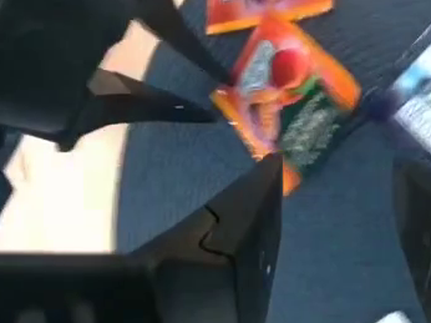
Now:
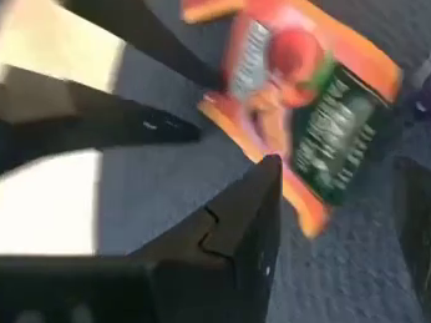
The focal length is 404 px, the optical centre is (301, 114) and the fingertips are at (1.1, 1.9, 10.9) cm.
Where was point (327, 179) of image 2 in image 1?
[302, 157]
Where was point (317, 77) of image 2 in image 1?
[302, 85]
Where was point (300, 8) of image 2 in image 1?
[295, 34]
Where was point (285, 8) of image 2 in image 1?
[285, 33]
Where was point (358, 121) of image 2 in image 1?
[329, 119]
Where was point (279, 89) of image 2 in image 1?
[274, 90]
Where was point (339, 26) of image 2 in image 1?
[321, 50]
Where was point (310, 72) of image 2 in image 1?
[298, 81]
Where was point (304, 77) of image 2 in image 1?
[294, 84]
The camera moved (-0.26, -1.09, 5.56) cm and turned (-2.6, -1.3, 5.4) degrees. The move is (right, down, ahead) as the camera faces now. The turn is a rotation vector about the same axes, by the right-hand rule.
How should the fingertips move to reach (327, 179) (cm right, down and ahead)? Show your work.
Same point in image 1: (302, 157)
Lens distortion: small
Corrected for the turn = (302, 157) rotated by (2.6, 1.3, -5.4) degrees = (314, 138)
Parallax in y = 138 − 179 = -41 px
Pixels from centre = 138 − 114 = 24 px
Depth = (focal length × move down − pixels from centre × move ahead) ÷ parallax = (404 × (-1.09) − 24 × 5.56) ÷ (-41) = (-440.36 − 133.44) ÷ (-41) = -573.8 ÷ (-41) = 14.0 cm
Right of the camera = (x − centre x) × depth ÷ focal length = (327 − 301) × 14.0 ÷ 404 = 0.9 cm
Down from the camera = (y − centre y) × depth ÷ focal length = (179 − 114) × 14.0 ÷ 404 = 2.3 cm
From the fingertips = (right, down, depth) − fingertips = (0.9, 2.3, 14.0) − (1.1, 1.9, 10.9) = (-0.2, 0.4, 3.1) cm
Between the fingers? no
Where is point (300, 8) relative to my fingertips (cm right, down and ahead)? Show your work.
Same point in image 1: (295, 34)
Lens distortion: small
Corrected for the turn = (295, 34) rotated by (2.6, 1.3, -5.4) degrees = (296, 15)
Parallax in y = 15 − 8 = 7 px, too small to triangulate
Estimated depth ≈ 14.0 cm
Right of the camera = (x − centre x) × depth ÷ focal length = (300 − 301) × 14.0 ÷ 404 = 0.0 cm
Down from the camera = (y − centre y) × depth ÷ focal length = (8 − 114) × 14.0 ÷ 404 = -3.7 cm
From the fingertips = (right, down, depth) − fingertips = (0.0, -3.7, 14.0) − (1.1, 1.9, 10.9) = (-1.1, -5.6, 3.1) cm
Between the fingers? no
